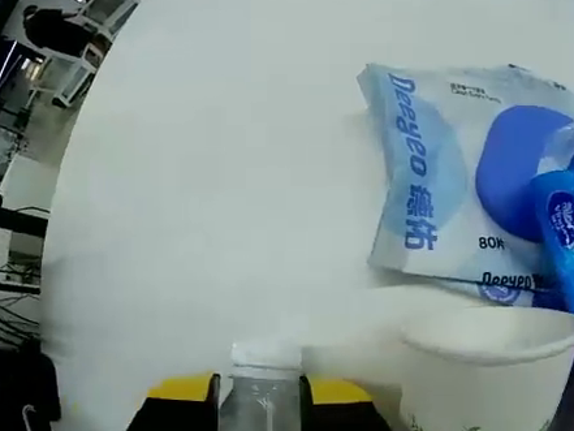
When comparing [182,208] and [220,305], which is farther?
[182,208]

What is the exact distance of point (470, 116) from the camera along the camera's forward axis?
11.2 centimetres

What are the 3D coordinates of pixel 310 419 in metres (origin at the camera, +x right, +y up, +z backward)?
(0.009, -0.062, -0.067)

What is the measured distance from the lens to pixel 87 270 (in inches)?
8.79

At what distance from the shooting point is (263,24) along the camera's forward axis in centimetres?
22.1

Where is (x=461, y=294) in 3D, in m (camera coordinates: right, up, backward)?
(0.081, -0.032, -0.103)

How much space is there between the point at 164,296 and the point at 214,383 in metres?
0.101

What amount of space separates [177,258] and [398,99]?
164 millimetres

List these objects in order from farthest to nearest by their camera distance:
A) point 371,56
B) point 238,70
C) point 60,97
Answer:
point 60,97 → point 238,70 → point 371,56

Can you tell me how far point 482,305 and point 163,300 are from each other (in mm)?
191

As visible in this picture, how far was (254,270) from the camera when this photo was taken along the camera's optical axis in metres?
0.147

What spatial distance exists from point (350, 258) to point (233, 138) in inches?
4.51

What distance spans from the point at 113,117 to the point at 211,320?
30.7 centimetres

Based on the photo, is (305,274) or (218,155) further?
(218,155)

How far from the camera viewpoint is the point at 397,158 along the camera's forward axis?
0.359ft

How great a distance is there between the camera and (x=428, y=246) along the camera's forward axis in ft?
0.348

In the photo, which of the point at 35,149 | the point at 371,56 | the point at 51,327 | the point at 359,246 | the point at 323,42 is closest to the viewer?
the point at 359,246

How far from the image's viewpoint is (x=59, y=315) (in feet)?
0.775

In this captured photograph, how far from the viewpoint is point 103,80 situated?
0.389 m

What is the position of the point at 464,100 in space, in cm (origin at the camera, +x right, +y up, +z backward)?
(9.4, 6.4, -11.4)

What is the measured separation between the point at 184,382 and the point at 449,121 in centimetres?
16.6

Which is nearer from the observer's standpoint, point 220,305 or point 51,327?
point 220,305

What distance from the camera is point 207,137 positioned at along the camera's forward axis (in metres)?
0.196
